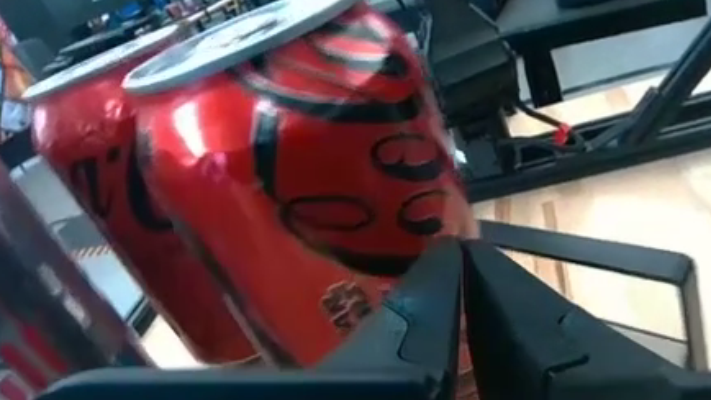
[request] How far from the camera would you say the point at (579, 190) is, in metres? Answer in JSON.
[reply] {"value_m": 0.462}
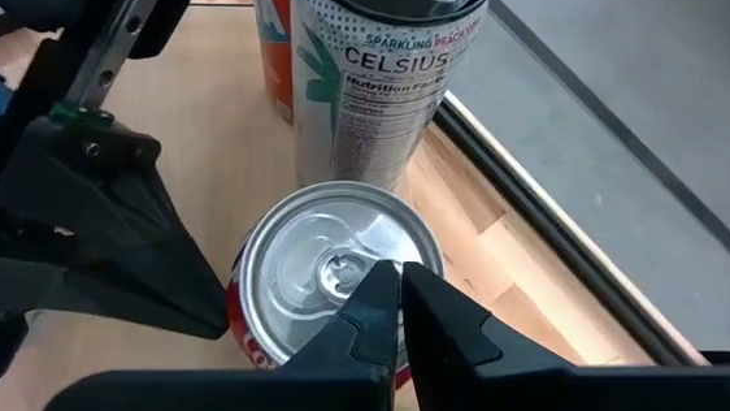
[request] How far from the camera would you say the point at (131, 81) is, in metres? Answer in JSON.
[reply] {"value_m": 0.260}
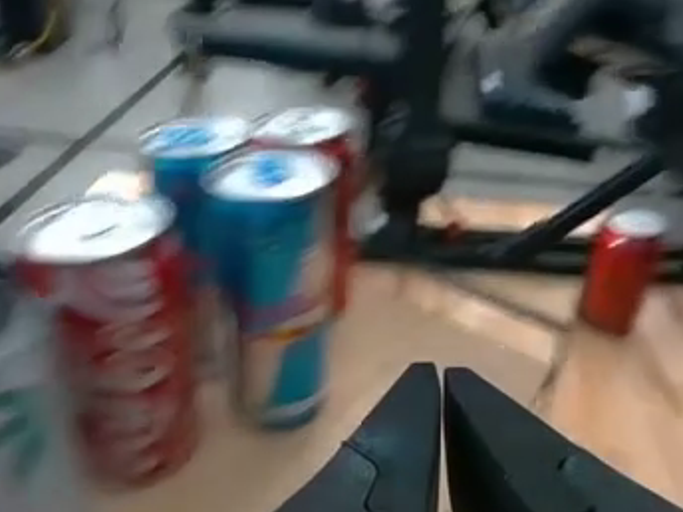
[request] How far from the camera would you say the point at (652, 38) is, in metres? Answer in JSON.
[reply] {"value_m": 0.271}
